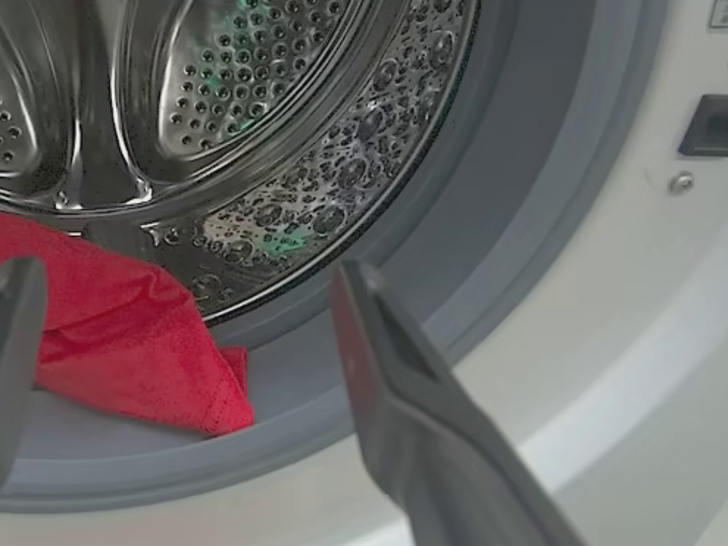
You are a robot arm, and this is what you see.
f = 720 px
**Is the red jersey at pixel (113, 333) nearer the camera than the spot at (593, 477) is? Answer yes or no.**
yes

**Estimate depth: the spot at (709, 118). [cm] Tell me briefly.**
Looking through the camera, the spot at (709, 118) is about 25.0 centimetres away.

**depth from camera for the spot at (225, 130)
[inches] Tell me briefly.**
In this image, the depth of the spot at (225, 130) is roughly 21.5 inches.

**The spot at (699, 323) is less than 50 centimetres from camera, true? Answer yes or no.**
yes

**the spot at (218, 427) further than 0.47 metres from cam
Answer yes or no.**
no

